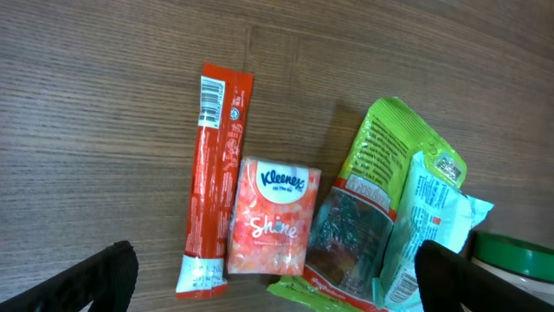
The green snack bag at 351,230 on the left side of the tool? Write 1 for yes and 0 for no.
0
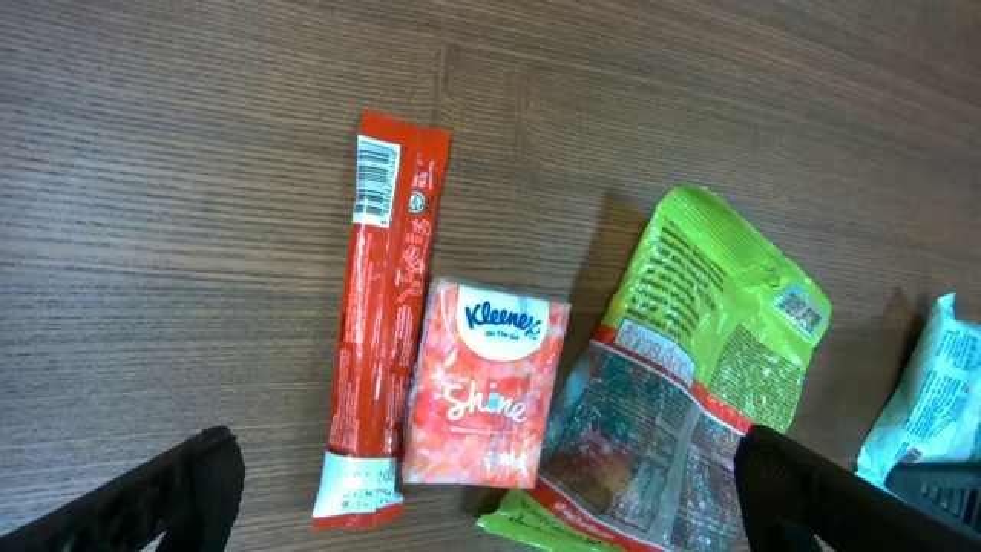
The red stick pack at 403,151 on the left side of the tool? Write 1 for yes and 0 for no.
1
